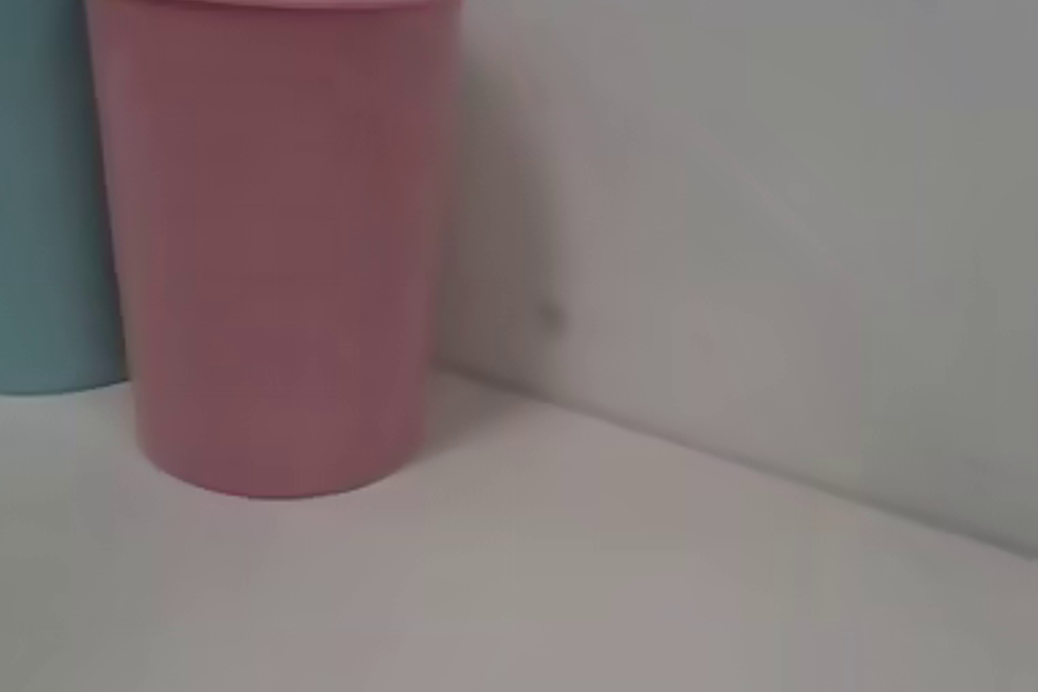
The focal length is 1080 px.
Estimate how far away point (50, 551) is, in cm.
45.4
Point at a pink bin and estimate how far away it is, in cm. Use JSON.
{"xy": [276, 170], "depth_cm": 42.0}
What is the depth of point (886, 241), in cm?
48.3
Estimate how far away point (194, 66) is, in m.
0.397
